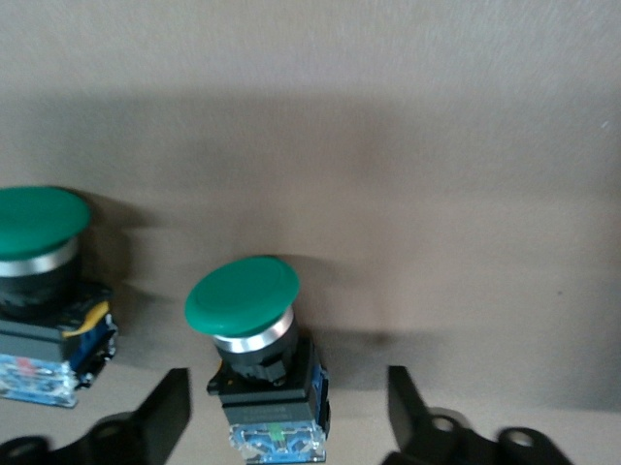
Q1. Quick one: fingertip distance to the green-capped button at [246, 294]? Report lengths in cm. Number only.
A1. 6.2

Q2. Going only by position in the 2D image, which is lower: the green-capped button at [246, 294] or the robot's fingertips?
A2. the robot's fingertips

